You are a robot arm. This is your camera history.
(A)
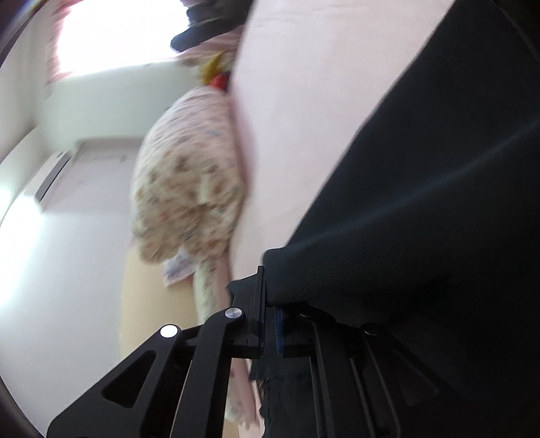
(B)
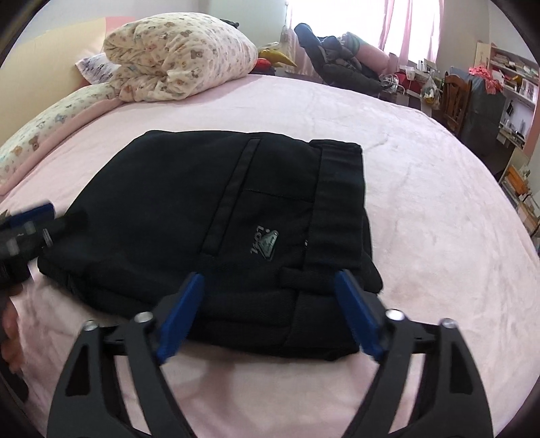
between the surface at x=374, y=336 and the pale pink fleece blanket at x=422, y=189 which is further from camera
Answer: pale pink fleece blanket at x=422, y=189
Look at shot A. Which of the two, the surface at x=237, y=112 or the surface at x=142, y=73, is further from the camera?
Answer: surface at x=142, y=73
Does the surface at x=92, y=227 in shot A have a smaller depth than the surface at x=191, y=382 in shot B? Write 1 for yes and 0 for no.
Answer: 0
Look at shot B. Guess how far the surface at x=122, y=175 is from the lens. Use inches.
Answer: 7.1
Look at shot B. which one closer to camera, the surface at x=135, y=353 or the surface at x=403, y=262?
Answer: surface at x=135, y=353
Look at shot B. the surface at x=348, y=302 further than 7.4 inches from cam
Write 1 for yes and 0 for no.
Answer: 0
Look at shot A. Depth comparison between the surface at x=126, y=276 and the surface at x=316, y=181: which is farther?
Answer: surface at x=126, y=276
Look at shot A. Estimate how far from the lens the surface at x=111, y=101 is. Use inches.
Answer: 57.9
